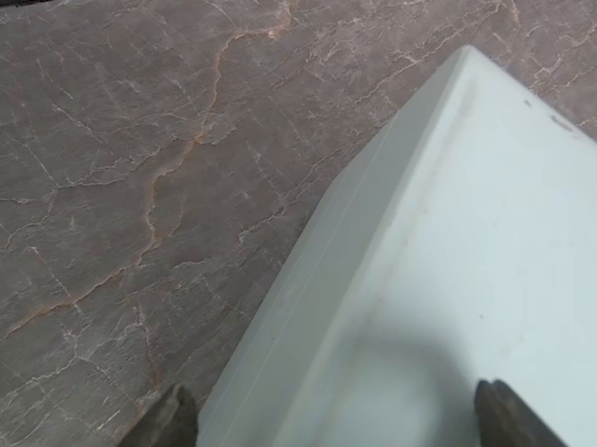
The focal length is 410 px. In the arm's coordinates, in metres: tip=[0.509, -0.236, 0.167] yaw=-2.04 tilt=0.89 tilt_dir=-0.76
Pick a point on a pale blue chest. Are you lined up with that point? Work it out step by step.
Pale blue chest: pixel (514, 242)
Going straight down, the gripper lands at: (335, 399)
Gap right in the picture ≈ 0.049 m
Gap up in the picture ≈ 0.035 m
Picture right, in the arm's axes = (cos(yaw), sin(yaw)) = (cos(-2.04), sin(-2.04)) = (-0.452, -0.892)
Picture up, in the arm's axes = (-sin(yaw), cos(yaw)) = (0.892, -0.452)
Move = gap right · picture right + gap up · picture up = 0.049 · (-0.452, -0.892) + 0.035 · (0.892, -0.452) = (0.009, -0.060) m
New position = tip + move = (0.509, -0.236) + (0.009, -0.060) = (0.518, -0.296) m
Length of the move = √(0.009² + (-0.060)²) = 0.061 m
Lined up (within 0.02 m)? 0.061 ≥ 0.02, so no
